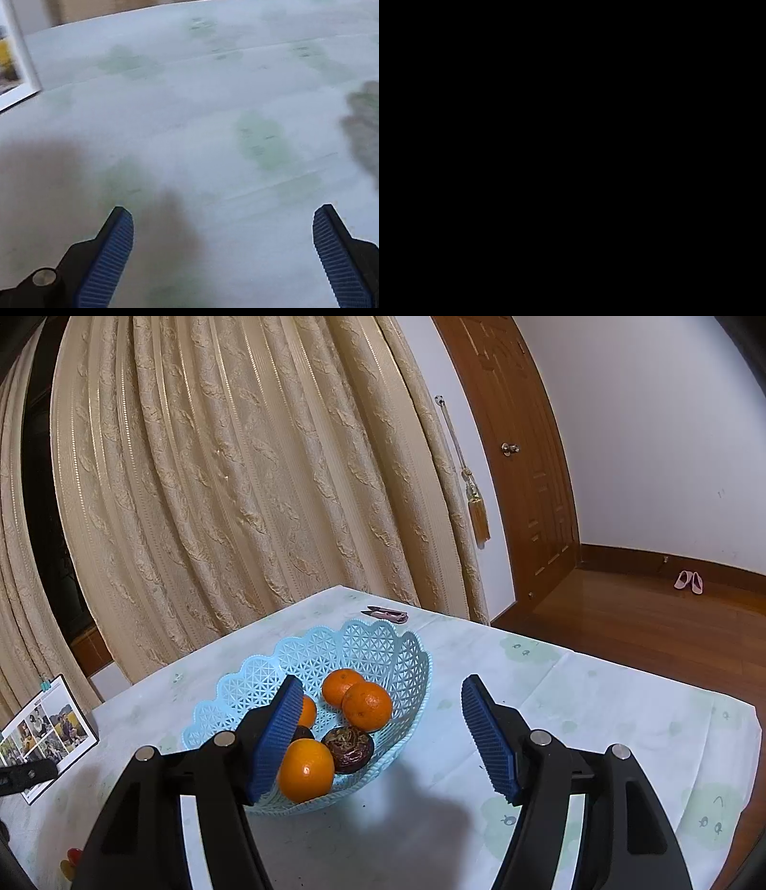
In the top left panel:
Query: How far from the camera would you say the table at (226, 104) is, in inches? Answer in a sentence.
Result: The z-distance from the camera to the table at (226, 104) is 12.4 inches.
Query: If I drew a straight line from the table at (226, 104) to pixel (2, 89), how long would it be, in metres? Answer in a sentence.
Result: The straight-line distance between the table at (226, 104) and pixel (2, 89) is 0.247 metres.
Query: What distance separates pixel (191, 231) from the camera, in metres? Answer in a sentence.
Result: From the viewpoint of this photo, pixel (191, 231) is 0.231 metres away.
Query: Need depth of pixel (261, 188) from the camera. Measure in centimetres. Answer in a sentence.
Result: Relative to the camera, pixel (261, 188) sits at a depth of 25.1 centimetres.
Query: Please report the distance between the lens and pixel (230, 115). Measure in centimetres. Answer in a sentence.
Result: In this image, the depth of pixel (230, 115) is roughly 30.5 centimetres.
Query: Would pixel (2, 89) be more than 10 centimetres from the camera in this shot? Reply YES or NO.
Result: YES
